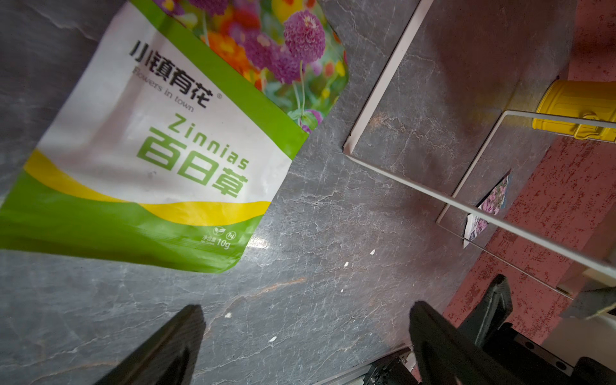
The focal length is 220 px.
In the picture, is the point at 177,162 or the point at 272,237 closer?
the point at 177,162

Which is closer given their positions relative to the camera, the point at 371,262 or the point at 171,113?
the point at 171,113

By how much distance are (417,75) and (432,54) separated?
0.078ft

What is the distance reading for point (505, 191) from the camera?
530 millimetres

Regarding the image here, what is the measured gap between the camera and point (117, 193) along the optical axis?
0.365 ft

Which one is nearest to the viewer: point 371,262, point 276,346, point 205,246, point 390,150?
point 205,246

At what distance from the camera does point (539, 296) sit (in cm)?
60.6

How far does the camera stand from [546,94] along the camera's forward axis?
42.5cm

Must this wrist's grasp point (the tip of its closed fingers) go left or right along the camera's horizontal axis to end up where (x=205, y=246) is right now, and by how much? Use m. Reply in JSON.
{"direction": "left", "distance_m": 0.069}

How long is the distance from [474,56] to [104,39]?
331 mm

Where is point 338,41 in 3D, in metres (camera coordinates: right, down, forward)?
(0.022, -0.093, 0.143)

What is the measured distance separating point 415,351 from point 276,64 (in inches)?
6.00

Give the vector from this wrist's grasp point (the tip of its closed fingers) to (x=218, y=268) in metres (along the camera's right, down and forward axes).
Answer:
(-0.064, 0.003, 0.064)

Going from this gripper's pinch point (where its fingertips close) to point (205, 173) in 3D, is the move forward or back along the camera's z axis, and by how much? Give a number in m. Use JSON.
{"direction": "forward", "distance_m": 0.033}

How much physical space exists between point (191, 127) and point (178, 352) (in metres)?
0.094

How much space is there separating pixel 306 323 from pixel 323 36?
0.920ft

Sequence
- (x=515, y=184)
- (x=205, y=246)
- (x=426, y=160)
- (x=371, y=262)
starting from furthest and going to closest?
(x=515, y=184) → (x=371, y=262) → (x=426, y=160) → (x=205, y=246)

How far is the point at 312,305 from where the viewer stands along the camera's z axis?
263mm

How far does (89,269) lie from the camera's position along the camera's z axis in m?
0.122

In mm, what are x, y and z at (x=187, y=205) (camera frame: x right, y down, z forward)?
(-72, 9, 133)

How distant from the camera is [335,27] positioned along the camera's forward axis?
14.7 centimetres

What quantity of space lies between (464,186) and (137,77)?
462 mm

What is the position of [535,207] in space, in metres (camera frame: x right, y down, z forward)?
(0.701, 0.046, 0.657)

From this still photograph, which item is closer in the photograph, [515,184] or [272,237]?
[272,237]

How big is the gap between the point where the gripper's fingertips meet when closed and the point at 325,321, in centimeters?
23.4

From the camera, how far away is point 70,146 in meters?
0.094

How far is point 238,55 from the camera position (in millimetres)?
113
